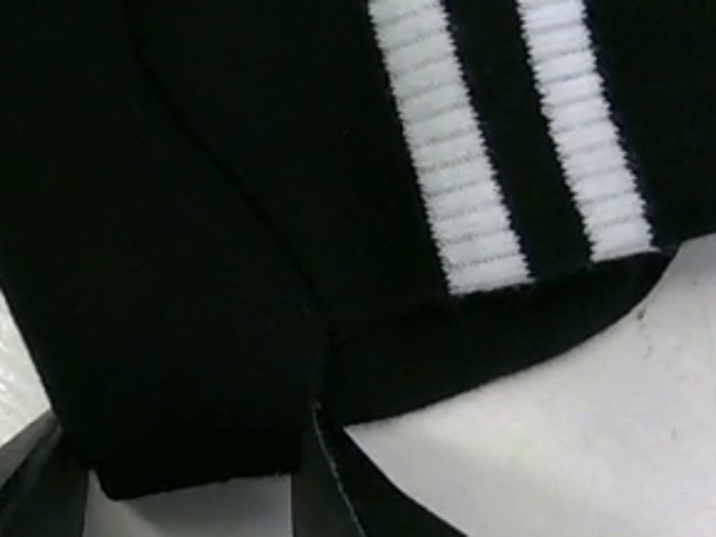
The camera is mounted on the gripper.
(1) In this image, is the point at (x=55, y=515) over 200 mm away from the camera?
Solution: no
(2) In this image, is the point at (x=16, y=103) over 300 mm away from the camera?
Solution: no
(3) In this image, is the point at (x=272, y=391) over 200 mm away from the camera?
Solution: no
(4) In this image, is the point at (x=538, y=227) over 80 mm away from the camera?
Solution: yes
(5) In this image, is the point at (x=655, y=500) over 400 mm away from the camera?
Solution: no
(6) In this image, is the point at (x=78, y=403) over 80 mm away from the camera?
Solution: yes
